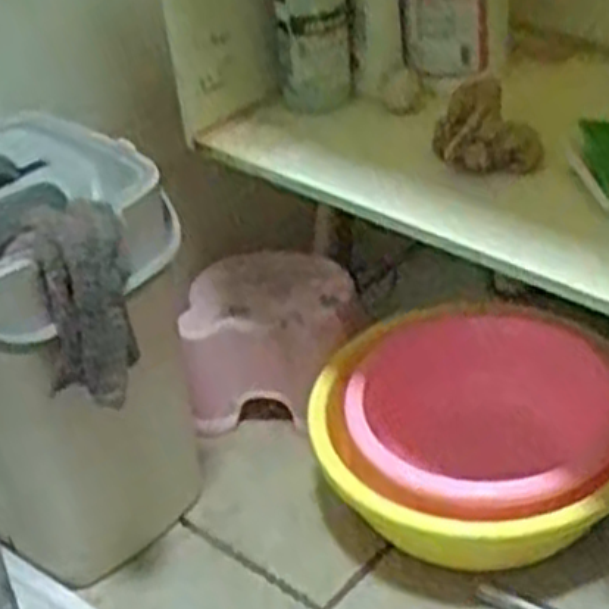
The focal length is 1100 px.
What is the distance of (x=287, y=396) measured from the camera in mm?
1241

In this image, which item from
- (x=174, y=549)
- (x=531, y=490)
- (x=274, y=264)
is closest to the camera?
(x=531, y=490)

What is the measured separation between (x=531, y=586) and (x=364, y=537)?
193 millimetres

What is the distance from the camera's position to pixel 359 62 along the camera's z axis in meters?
1.028

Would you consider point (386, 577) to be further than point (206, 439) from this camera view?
No

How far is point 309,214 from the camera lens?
4.479ft

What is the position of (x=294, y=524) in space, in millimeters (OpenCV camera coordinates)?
(-10, 237, 1172)

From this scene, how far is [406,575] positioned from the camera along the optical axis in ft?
3.530

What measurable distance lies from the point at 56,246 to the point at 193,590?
0.387 metres

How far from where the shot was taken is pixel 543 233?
0.948 m

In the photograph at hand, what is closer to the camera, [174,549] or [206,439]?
[174,549]

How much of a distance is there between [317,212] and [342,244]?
10.0cm

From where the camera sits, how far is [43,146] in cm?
103.4

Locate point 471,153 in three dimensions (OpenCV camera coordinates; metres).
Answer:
(0.139, -0.125, 0.924)

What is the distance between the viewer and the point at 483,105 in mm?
908

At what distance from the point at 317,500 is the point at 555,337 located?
0.308 meters

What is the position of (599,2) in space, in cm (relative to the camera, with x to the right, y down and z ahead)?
(29.9, -30.5, 112.8)

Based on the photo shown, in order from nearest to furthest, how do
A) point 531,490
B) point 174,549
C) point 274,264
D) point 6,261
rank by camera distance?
point 6,261, point 531,490, point 174,549, point 274,264

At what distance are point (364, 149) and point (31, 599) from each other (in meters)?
0.541

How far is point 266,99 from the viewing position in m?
1.011

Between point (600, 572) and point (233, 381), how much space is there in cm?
45.1

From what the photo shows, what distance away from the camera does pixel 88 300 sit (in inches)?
34.52
